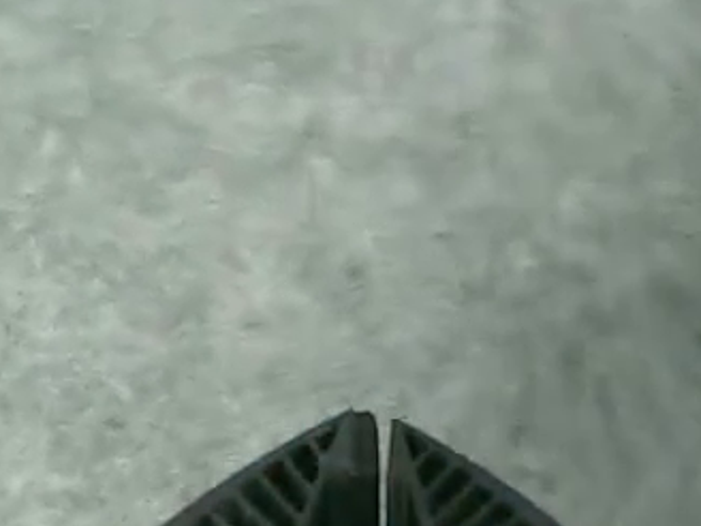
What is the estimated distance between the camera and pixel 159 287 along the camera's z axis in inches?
8.64

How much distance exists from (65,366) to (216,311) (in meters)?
0.03

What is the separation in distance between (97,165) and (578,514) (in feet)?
0.44

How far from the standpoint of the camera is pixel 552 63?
8.97 inches

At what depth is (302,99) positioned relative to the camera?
230 millimetres

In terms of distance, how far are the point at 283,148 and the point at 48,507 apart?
93mm

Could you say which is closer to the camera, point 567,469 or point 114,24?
point 567,469

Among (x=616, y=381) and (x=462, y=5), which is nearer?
(x=616, y=381)

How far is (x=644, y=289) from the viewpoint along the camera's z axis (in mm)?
211

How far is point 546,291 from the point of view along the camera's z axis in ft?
0.70

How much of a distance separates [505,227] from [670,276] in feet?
0.13

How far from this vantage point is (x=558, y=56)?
0.748 feet

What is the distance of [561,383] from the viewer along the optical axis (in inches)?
8.11

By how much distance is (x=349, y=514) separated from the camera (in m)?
0.12

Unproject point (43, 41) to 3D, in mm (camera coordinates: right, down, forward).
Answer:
(-72, -52, 239)

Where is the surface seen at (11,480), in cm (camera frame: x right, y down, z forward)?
(-7.0, 4.5, 20.9)

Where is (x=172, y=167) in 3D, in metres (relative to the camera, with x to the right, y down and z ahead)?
(-0.041, -0.022, 0.228)

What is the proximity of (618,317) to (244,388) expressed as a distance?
8.4 cm

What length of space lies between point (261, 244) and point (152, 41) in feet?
0.19

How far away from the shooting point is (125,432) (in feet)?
0.69

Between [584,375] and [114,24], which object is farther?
[114,24]
